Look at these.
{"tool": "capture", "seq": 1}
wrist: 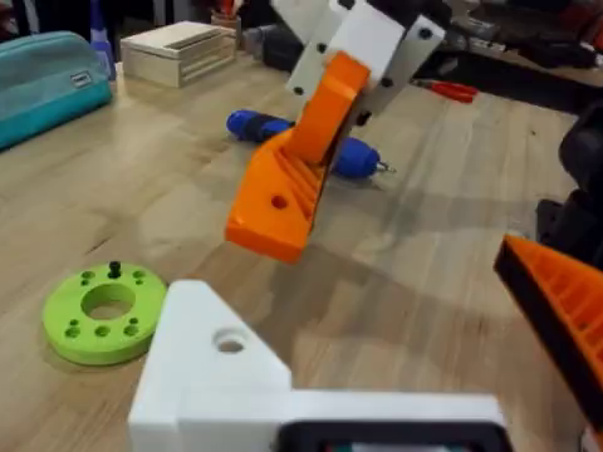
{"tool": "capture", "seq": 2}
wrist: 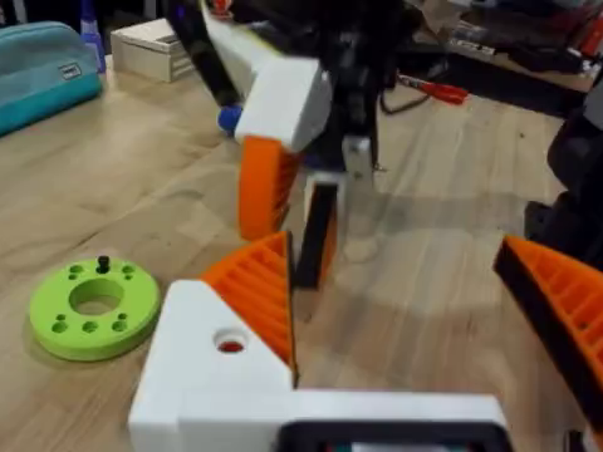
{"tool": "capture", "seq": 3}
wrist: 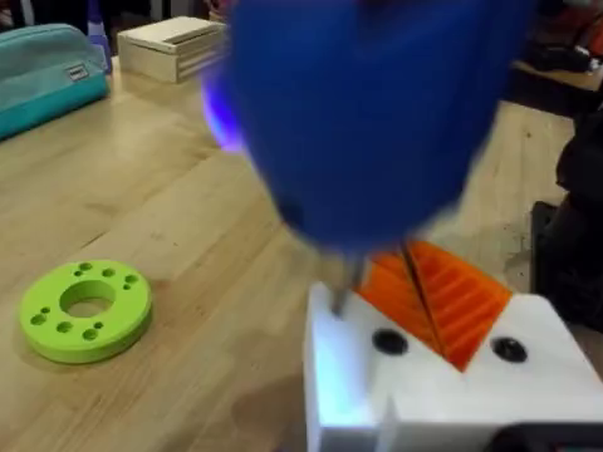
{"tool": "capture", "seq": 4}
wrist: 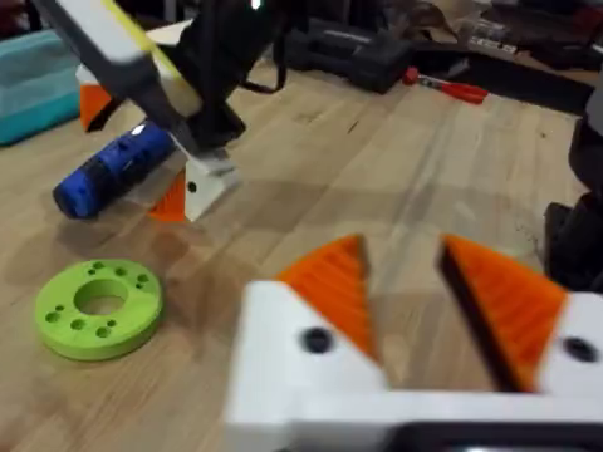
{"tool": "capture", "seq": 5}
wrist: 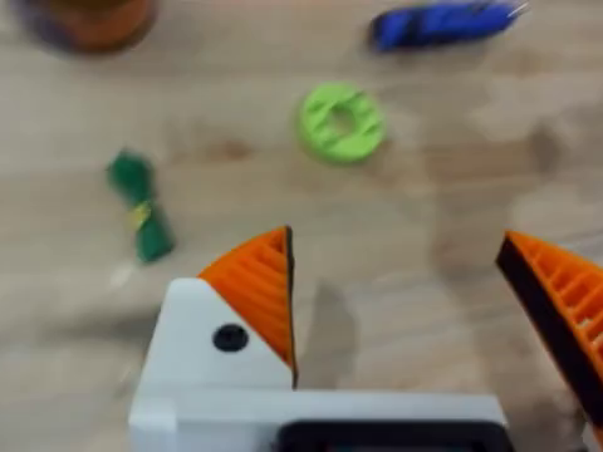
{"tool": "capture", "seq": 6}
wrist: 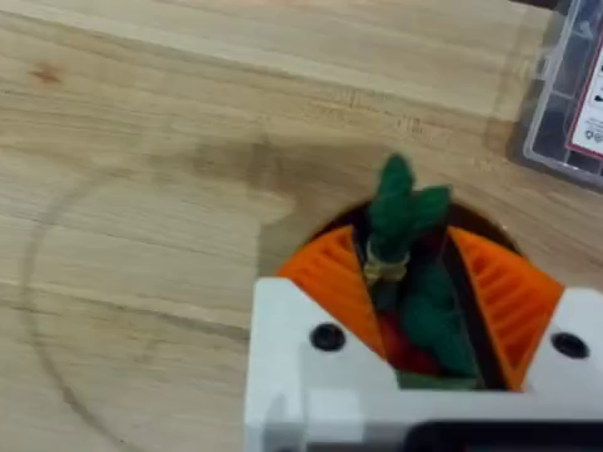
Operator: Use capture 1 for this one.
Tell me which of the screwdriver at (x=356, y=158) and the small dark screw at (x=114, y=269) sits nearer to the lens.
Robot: the small dark screw
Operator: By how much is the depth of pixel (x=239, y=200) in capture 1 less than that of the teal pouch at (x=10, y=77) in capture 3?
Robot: 12.3 inches
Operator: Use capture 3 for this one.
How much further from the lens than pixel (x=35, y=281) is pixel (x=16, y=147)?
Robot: approximately 6.1 inches
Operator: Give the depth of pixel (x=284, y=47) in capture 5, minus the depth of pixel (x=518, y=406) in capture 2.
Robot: 6.3 inches
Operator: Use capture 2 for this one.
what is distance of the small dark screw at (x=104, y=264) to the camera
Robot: approximately 13.9 inches
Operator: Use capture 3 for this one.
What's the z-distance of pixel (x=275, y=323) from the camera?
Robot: approximately 14.5 inches
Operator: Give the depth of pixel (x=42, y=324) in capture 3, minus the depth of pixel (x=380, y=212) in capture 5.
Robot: -6.9 inches
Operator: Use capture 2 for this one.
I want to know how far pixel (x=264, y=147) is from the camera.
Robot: approximately 10.7 inches
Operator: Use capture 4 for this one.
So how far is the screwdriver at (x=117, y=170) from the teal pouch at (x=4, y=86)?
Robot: approximately 7.7 inches
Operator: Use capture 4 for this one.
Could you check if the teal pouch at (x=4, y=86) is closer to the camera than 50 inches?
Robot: yes
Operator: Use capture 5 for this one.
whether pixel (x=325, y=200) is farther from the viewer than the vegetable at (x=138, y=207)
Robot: yes
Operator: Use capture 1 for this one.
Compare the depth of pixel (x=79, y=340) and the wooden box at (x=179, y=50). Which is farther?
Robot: the wooden box at (x=179, y=50)
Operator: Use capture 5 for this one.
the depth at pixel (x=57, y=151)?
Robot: approximately 15.5 inches
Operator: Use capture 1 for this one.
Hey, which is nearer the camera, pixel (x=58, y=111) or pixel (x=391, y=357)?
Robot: pixel (x=391, y=357)
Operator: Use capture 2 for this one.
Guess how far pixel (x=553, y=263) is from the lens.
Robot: approximately 6.6 inches
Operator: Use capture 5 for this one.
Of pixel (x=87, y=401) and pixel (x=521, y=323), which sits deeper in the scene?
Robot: pixel (x=521, y=323)
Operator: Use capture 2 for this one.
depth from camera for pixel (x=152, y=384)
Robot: approximately 4.6 inches
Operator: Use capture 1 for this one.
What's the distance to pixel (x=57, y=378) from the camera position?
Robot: approximately 12.0 inches
